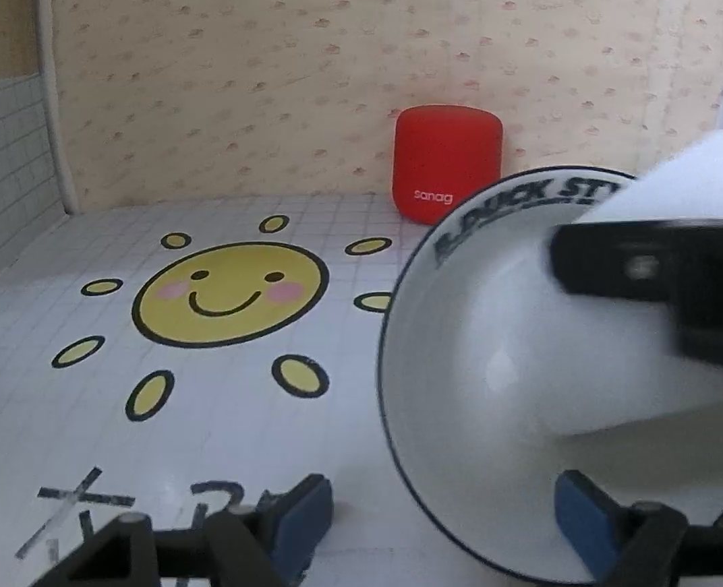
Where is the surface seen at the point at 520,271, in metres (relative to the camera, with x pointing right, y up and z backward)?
(0.045, 0.007, -0.139)

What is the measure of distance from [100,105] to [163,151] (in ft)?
0.271

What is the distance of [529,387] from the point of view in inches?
5.52

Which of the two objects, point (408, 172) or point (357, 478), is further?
point (408, 172)

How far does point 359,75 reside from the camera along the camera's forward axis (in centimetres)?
38.4

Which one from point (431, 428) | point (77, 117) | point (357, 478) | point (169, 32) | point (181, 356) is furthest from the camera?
point (77, 117)

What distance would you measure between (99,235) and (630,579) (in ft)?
1.458

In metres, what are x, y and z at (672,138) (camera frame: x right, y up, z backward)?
(0.266, 0.150, -0.372)

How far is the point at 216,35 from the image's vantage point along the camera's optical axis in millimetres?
370

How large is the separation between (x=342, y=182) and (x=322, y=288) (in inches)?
6.64

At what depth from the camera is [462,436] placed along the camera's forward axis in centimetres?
13.5

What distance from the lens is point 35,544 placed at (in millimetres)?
149

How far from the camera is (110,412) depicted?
8.34 inches

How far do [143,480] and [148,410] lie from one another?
0.042m

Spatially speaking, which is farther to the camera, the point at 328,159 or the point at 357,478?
the point at 328,159

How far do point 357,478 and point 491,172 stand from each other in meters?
0.259

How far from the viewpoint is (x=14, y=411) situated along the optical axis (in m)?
0.215

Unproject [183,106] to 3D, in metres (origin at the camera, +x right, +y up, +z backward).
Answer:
(-0.160, 0.167, -0.405)

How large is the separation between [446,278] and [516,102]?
0.998 feet

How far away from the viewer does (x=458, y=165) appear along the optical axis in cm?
34.4

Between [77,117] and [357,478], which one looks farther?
[77,117]

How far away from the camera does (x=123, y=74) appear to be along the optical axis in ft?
1.270

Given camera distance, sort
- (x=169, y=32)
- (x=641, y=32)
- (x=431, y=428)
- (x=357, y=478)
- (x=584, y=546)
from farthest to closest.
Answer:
(x=169, y=32)
(x=641, y=32)
(x=357, y=478)
(x=431, y=428)
(x=584, y=546)
